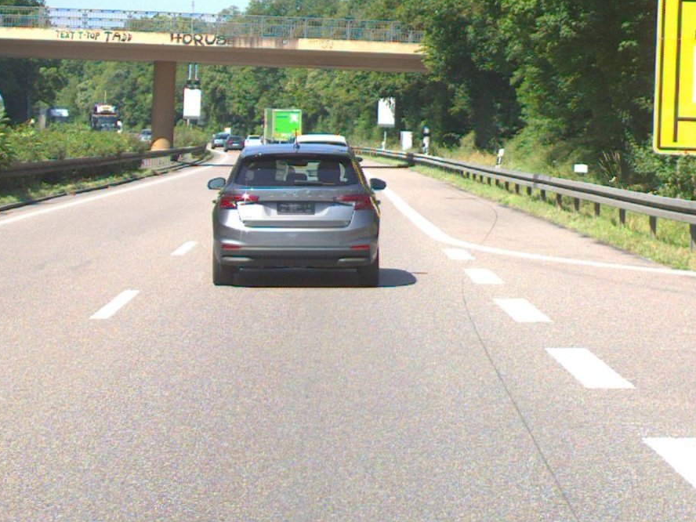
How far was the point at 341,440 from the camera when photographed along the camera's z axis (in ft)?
44.4

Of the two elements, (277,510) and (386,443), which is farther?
(386,443)

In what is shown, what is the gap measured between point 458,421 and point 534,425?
0.43 meters

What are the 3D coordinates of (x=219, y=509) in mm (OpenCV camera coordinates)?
(-525, 1010, 11015)

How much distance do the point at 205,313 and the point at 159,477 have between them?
35.0 ft

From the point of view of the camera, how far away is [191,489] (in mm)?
11663

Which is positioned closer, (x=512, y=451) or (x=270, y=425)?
(x=512, y=451)

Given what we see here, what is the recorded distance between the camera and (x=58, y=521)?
35.0ft

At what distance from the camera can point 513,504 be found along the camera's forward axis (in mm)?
11167

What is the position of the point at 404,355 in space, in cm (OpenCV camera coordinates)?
(39, 65, 1864)

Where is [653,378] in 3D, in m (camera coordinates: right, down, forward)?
(1.95, 0.75, 17.20)

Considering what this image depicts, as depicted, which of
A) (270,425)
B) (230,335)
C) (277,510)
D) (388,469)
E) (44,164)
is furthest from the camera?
(44,164)

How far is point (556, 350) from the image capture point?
19.4 metres

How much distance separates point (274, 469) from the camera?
12.5 metres

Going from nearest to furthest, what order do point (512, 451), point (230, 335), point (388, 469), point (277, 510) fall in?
1. point (277, 510)
2. point (388, 469)
3. point (512, 451)
4. point (230, 335)

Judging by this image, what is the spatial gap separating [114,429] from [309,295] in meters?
11.5

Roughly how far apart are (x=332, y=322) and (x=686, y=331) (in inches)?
112

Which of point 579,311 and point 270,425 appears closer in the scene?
point 270,425

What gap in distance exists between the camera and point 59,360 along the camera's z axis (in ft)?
58.9

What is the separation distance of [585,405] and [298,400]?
1.65 m

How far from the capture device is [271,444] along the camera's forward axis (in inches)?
520

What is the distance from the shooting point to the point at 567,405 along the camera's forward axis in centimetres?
1536

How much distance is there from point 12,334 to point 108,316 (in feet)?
6.36
